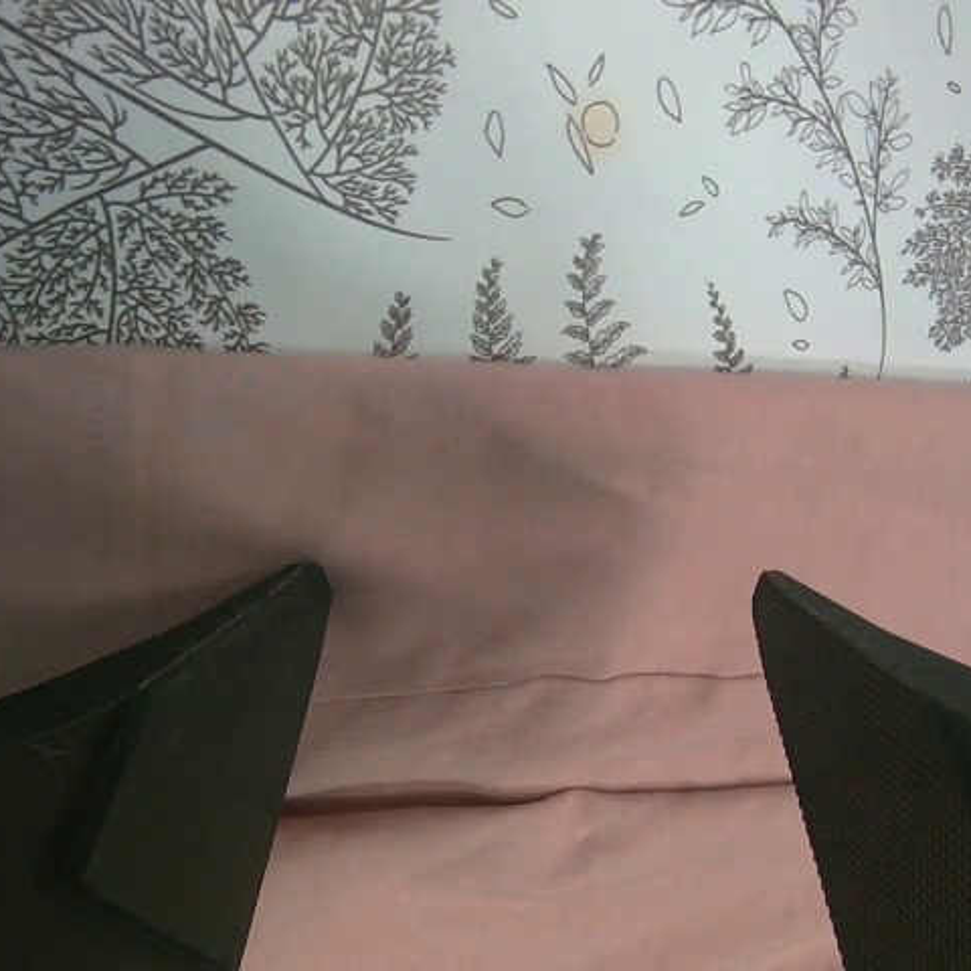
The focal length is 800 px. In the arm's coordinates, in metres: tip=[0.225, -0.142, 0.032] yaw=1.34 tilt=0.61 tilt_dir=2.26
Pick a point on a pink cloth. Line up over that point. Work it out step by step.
Pink cloth: at (541, 779)
Spot straight below the gripper: (504, 552)
Error right in the image ≈ 0.007 m
Error up in the image ≈ -0.061 m
Image right, in the arm's axes = (cos(yaw), sin(yaw)) = (cos(1.34), sin(1.34)) = (0.229, 0.973)
Image up, in the arm's axes = (-sin(yaw), cos(yaw)) = (-0.973, 0.229)
Move = error right × image right + error up × image up = 0.007 × (0.229, 0.973) + (-0.061) × (-0.973, 0.229) = (0.061, -0.007) m
New position = tip + move = (0.225, -0.142) + (0.061, -0.007) = (0.286, -0.149) m
Length of the move = √(0.061² + (-0.007)²) = 0.061 m
Lined up before the move (within 0.02 m)? 0.061 ≥ 0.02, so no
